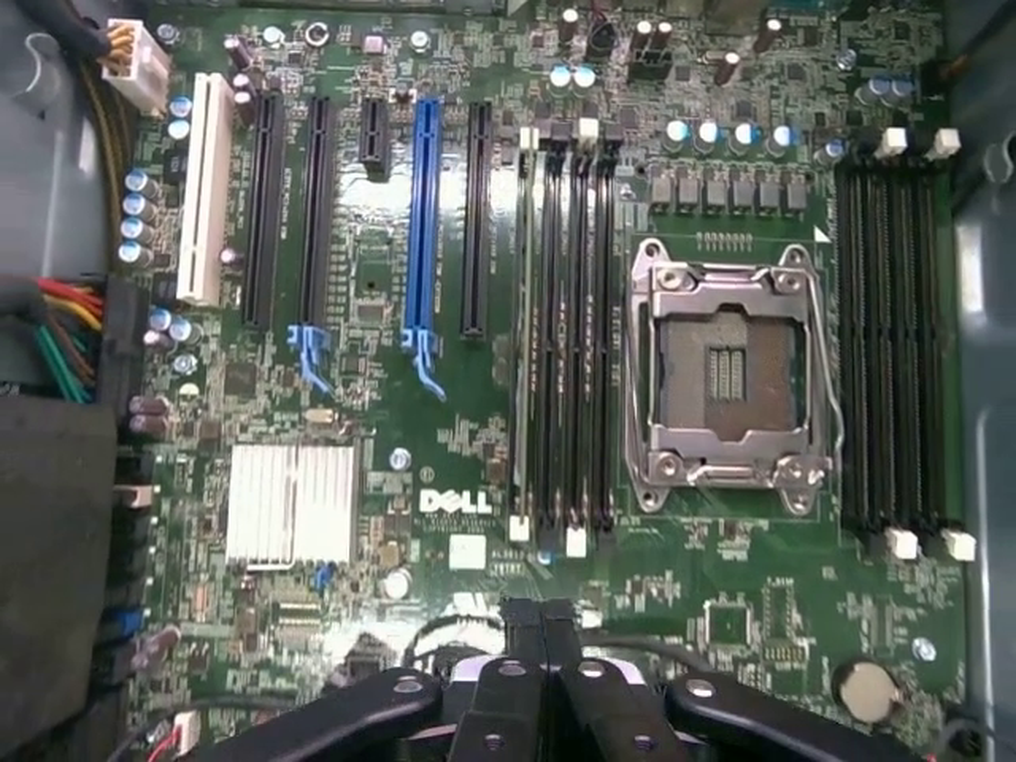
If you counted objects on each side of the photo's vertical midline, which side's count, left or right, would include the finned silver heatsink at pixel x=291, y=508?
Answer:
left
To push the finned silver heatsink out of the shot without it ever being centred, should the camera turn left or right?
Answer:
right
